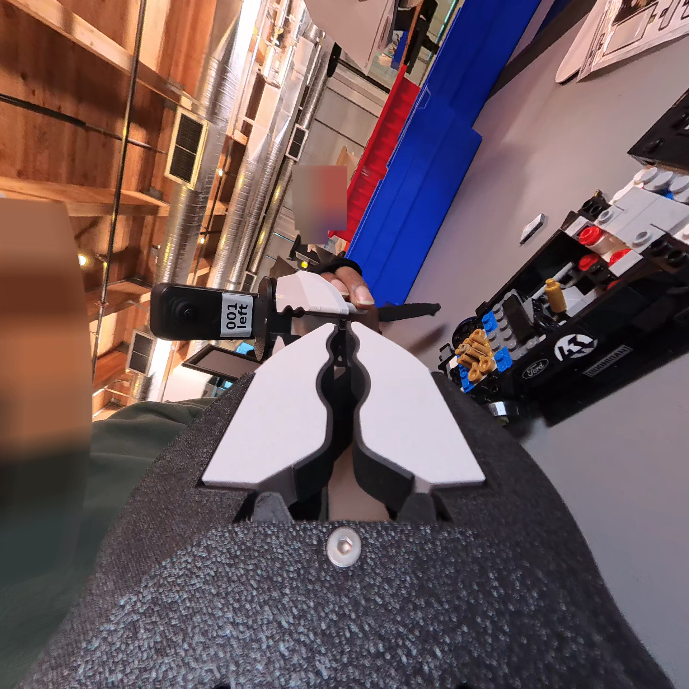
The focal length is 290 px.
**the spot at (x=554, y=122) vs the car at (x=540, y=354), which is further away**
Depth comparison of the spot at (x=554, y=122) and the car at (x=540, y=354): the farther is the spot at (x=554, y=122).

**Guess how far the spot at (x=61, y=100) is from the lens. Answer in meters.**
Along the camera's viewing axis, the spot at (x=61, y=100) is 2.405 m out.

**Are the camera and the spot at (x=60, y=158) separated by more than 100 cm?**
yes

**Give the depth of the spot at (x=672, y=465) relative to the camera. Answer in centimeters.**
Measured from the camera, the spot at (x=672, y=465) is 8.6 cm away.

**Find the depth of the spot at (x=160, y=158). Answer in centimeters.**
The spot at (x=160, y=158) sits 372.3 cm from the camera.

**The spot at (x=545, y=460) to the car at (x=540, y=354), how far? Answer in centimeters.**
Measured in 3D, the distance from the spot at (x=545, y=460) to the car at (x=540, y=354) is 4.6 cm.

